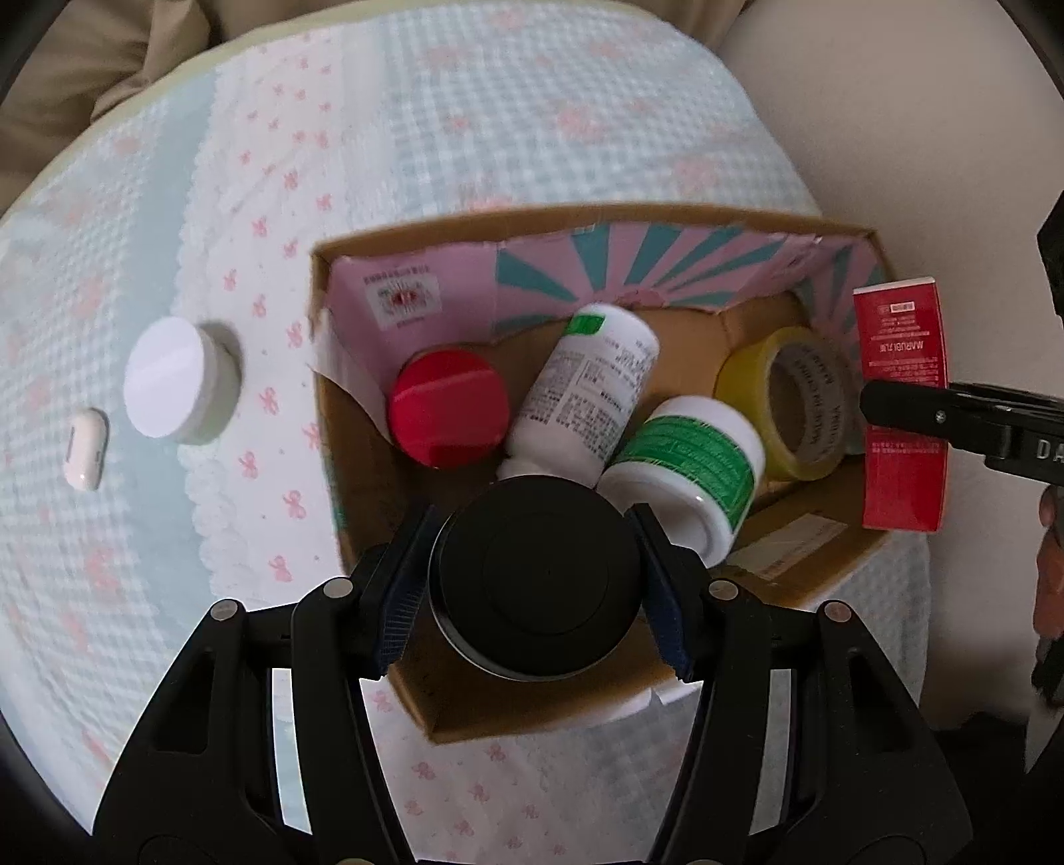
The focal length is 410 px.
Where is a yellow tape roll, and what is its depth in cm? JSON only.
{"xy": [799, 355], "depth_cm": 21.7}
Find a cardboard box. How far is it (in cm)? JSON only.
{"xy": [452, 700], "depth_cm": 11.1}
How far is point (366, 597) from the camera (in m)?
0.07
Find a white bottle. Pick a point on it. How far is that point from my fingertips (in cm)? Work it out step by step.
Where the fingertips would meet: at (531, 518), depth ≈ 13.1 cm
White bottle: at (574, 416), depth ≈ 16.8 cm
Ahead = object depth - fingertip depth = 16.8 - 13.1 = 3.7 cm
Right of the fingertips ≈ 1.8 cm
Down from the fingertips ≈ -3.3 cm
Straight-line distance = √(ahead² + right² + down²) = √(3.7² + 1.8² + (-3.3)²) = 5.3 cm
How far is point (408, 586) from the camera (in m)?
0.08
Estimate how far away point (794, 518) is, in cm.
18.4
